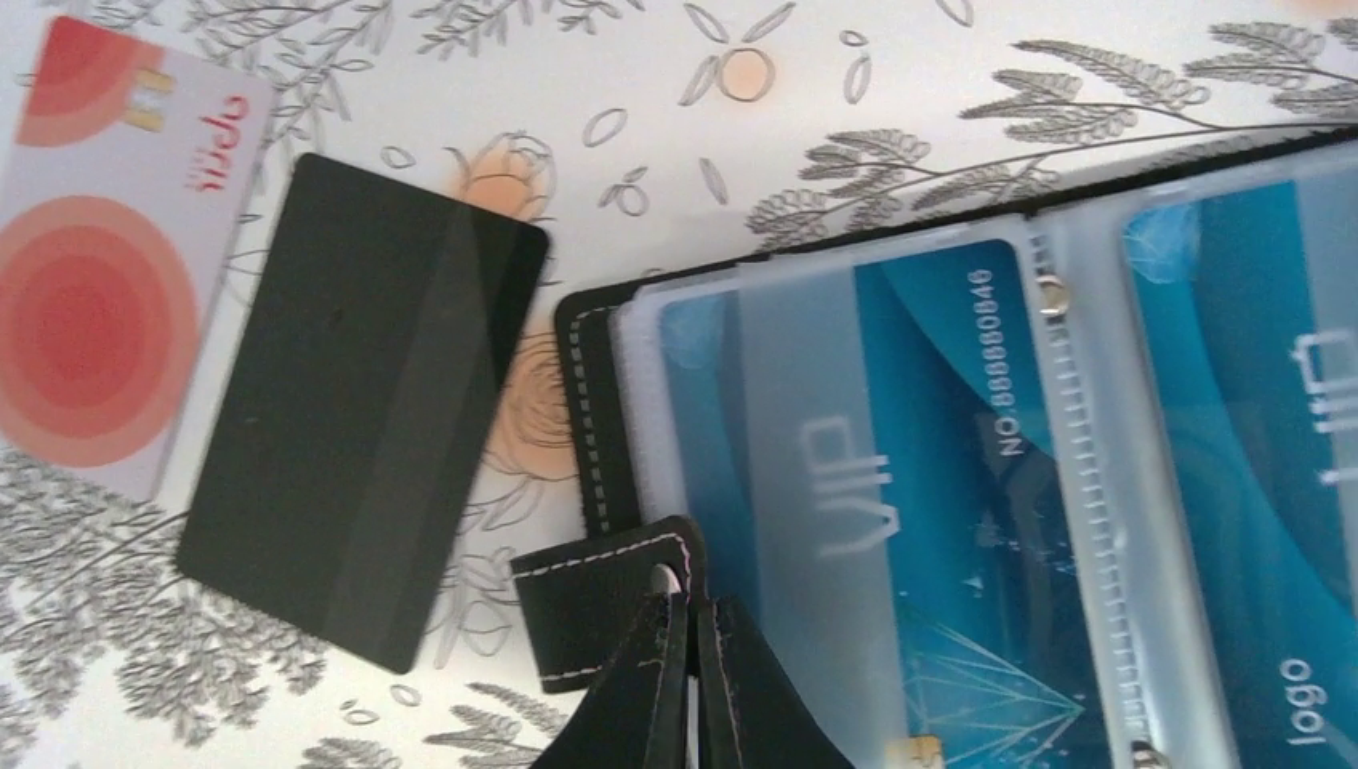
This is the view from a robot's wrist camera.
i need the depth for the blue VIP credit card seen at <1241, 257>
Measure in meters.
Close to 0.096 m.

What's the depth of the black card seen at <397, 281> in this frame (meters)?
0.127 m or so.

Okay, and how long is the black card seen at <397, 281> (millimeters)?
84 mm end to end.

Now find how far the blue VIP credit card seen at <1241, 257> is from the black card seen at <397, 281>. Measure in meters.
~0.134 m

